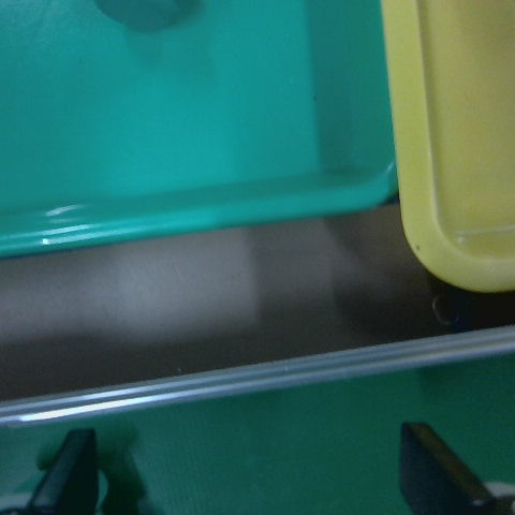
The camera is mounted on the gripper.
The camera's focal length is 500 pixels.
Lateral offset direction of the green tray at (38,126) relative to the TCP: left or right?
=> left
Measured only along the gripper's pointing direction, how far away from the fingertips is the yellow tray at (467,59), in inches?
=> 3.5
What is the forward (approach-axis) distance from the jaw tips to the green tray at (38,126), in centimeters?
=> 10.3
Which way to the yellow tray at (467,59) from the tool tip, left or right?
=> right
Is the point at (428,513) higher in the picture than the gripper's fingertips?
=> no
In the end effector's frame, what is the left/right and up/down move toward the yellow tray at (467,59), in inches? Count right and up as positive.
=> 4.3, 5.6
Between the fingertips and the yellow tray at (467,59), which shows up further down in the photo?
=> the fingertips
